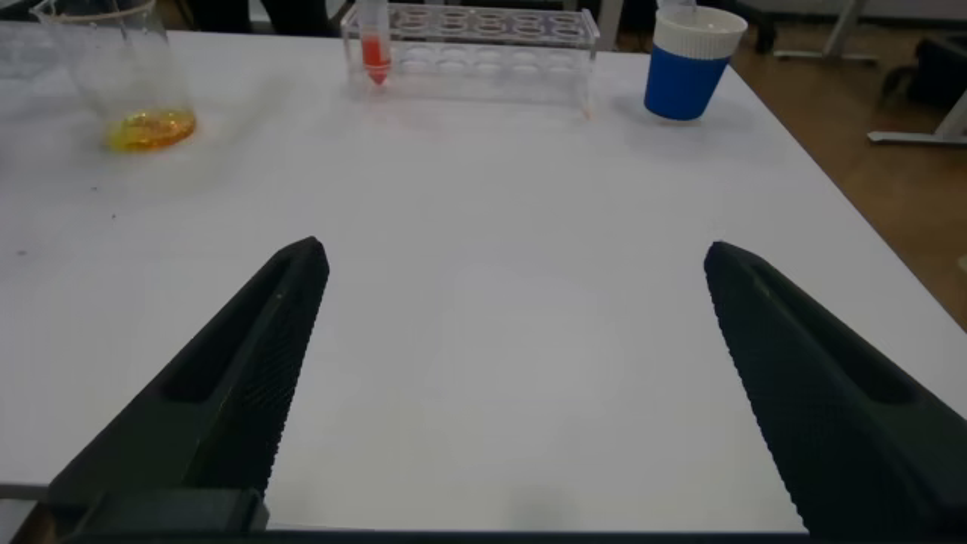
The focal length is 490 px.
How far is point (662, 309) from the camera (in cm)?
30.5
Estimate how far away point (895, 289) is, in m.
0.323
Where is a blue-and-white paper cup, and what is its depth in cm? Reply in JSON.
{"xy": [700, 32], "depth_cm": 41.2}
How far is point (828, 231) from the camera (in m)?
0.366
